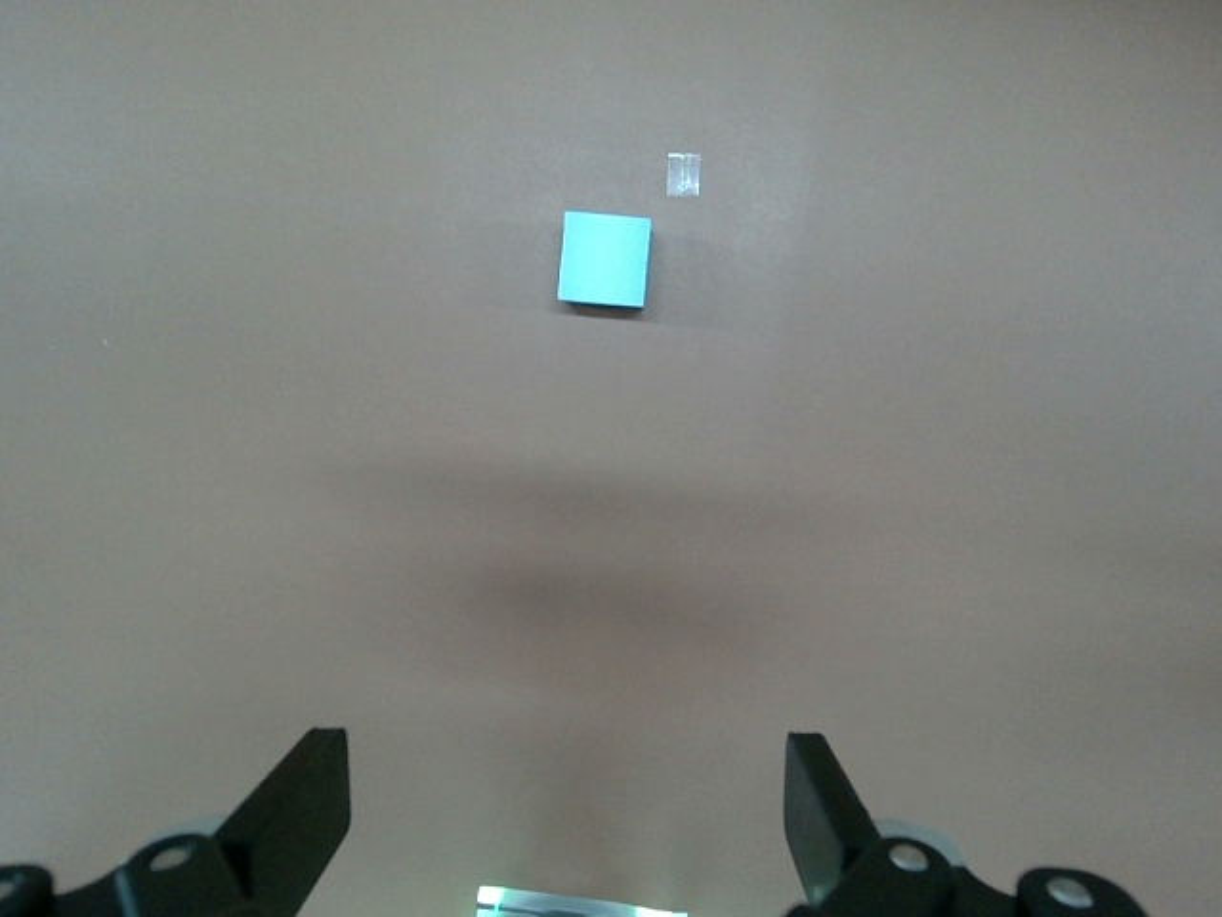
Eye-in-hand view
Query: the blue block how wide
Report lengths in meters. No need to be exact.
Result: ~0.06 m
Query: depth from camera for the blue block
Report lengths in meters. No need to be exact.
Result: ~0.52 m
